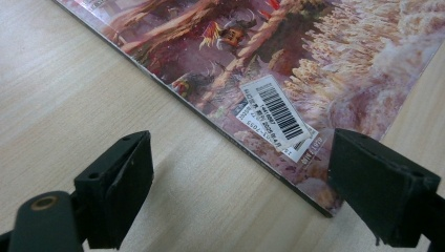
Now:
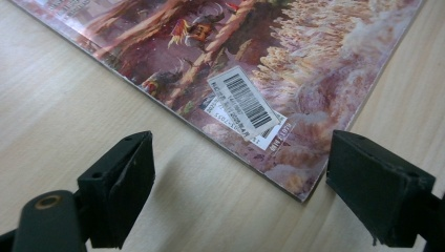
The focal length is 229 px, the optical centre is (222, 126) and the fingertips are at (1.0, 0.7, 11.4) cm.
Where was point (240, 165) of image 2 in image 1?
[269, 175]
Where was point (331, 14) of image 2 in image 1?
[361, 32]
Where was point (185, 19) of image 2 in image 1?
[216, 22]
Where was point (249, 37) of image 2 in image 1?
[281, 47]
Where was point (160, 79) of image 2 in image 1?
[190, 80]
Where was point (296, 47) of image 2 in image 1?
[327, 62]
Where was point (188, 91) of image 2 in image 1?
[220, 96]
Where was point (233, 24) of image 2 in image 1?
[265, 32]
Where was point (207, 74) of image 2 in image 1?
[239, 80]
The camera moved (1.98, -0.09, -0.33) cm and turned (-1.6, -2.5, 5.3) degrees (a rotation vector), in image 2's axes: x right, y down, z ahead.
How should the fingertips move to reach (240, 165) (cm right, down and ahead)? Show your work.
In image 1: (269, 175)
Lens distortion: small
Corrected for the turn = (269, 175) rotated by (1.6, 2.5, -5.3) degrees = (283, 164)
Disparity in x = 283 - 240 = 43 px
Pixels from centre = 283 - 222 = 61 px
Depth = (focal length * move right - pixels from centre * move ahead) / disparity = (229 * 1.98 - 61 * (-0.33)) / 43 = (453.42 - (-20.13)) / 43 = 473.55 / 43 = 11.0 cm
Right of the camera = (x - centre x) * depth / focal length = (240 - 222) * 11.0 / 229 = 0.9 cm
Down from the camera = (y - centre y) * depth / focal length = (165 - 126) * 11.0 / 229 = 1.9 cm
From the fingertips = (right, down, depth) - fingertips = (0.9, 1.9, 11.0) - (1.0, 0.7, 11.4) = (-0.1, 1.2, -0.4) cm
Would the fingertips close on that exact spot? maybe
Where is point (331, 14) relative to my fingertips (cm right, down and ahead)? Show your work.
In image 1: (361, 32)
Lens distortion: small
Corrected for the turn = (361, 32) rotated by (1.6, 2.5, -5.3) degrees = (367, 8)
Disparity in x = 367 - 331 = 36 px
Pixels from centre = 367 - 222 = 145 px
Depth = (focal length * move right - pixels from centre * move ahead) / disparity = (229 * 1.98 - 145 * (-0.33)) / 36 = (453.42 - (-47.85)) / 36 = 501.27 / 36 = 13.9 cm
Right of the camera = (x - centre x) * depth / focal length = (331 - 222) * 13.9 / 229 = 6.6 cm
Down from the camera = (y - centre y) * depth / focal length = (14 - 126) * 13.9 / 229 = -6.8 cm
From the fingertips = (right, down, depth) - fingertips = (6.6, -6.8, 13.9) - (1.0, 0.7, 11.4) = (5.6, -7.5, 2.5) cm
Would the fingertips close on that exact spot? no
